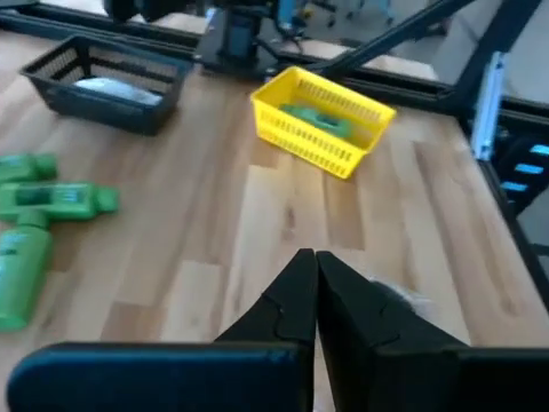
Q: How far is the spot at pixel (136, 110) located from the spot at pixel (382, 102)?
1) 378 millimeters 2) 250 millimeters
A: 1
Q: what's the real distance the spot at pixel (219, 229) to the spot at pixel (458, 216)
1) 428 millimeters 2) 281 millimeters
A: 2
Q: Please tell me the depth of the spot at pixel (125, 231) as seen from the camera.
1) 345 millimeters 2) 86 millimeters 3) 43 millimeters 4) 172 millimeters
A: 1
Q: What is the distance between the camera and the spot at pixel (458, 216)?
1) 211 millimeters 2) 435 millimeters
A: 2
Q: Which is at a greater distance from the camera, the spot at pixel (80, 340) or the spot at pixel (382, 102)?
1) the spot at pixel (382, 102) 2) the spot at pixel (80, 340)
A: 1
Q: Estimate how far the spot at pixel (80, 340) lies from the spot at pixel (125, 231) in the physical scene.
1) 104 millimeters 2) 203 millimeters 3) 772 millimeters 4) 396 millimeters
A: 1
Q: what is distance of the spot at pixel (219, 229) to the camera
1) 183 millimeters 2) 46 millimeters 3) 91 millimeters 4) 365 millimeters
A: 4
